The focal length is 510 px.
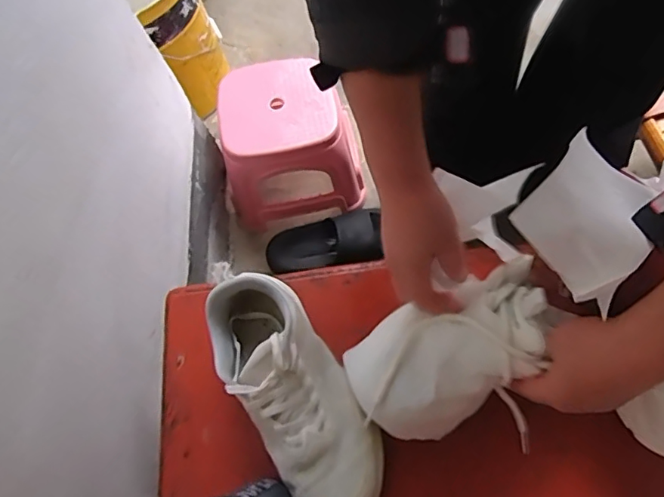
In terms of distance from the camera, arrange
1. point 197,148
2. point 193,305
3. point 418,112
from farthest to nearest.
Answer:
1. point 197,148
2. point 193,305
3. point 418,112

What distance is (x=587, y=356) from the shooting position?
1.187 ft

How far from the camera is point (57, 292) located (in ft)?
1.72

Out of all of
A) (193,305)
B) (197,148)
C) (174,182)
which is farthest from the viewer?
(197,148)

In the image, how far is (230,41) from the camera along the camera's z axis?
4.471 feet

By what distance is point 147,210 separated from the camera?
2.438 feet

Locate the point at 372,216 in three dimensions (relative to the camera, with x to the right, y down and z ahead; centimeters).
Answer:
(8.5, -6.9, 101.9)

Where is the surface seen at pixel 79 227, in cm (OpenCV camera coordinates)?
(-26.2, -2.7, 57.6)

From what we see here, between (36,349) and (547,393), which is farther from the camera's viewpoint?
(36,349)

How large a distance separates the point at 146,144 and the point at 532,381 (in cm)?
59.7

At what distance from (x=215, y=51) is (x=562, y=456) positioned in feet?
3.47

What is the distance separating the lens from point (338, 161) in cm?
96.0

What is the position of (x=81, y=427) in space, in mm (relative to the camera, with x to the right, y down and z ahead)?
(-242, 171, 564)

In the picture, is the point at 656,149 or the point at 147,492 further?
the point at 656,149

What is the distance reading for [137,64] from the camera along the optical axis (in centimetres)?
72.5

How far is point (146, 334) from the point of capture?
2.322 ft

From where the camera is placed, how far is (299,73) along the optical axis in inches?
38.01

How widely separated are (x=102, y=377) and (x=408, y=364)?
34.2 centimetres

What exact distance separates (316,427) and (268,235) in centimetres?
65.7

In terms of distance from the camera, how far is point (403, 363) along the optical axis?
459 mm

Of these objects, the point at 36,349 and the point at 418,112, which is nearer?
the point at 418,112

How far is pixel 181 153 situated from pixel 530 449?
0.67 metres

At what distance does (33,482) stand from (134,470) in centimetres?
18.2
